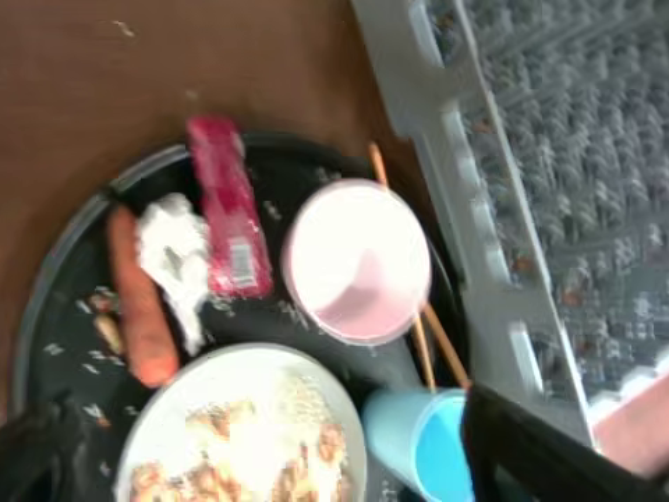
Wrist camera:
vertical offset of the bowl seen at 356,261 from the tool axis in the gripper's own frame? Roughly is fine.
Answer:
11 centimeters down
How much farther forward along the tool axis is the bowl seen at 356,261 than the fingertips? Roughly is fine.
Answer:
28 centimeters
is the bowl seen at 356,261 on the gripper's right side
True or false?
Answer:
true
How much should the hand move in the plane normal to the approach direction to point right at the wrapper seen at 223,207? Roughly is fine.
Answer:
4 centimeters left / 4 centimeters down
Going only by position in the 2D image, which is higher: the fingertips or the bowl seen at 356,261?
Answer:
the bowl seen at 356,261
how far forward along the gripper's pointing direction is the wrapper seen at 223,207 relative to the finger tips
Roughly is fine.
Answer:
24 centimeters
